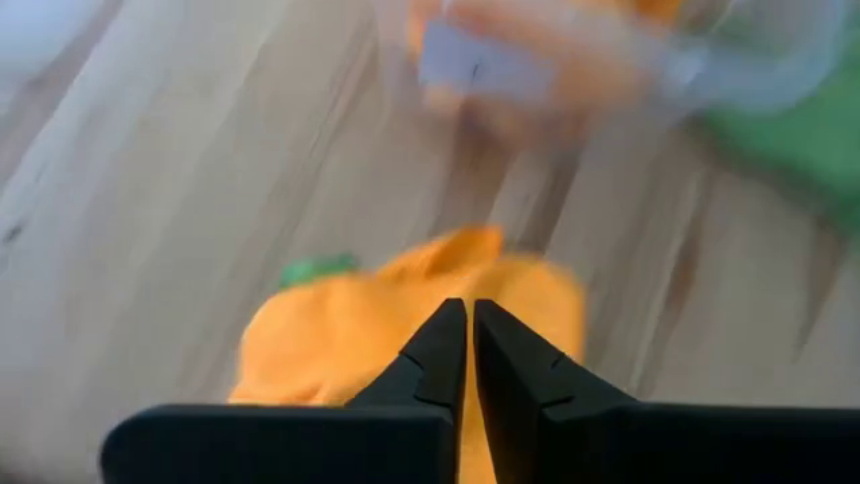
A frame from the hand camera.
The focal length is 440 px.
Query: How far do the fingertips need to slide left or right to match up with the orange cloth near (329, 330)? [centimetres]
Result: For the orange cloth near (329, 330): 6.3 cm left.
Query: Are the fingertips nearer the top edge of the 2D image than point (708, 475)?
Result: Yes.
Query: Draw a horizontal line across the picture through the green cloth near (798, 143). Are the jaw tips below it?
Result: Yes.
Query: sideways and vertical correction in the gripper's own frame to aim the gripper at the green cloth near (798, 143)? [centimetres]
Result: It's 23.7 cm right and 2.1 cm up in the gripper's frame.
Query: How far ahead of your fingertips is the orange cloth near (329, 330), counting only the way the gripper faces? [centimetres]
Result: 9.6 cm more.
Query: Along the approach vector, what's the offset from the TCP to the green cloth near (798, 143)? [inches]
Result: Around 8.0 in to go.
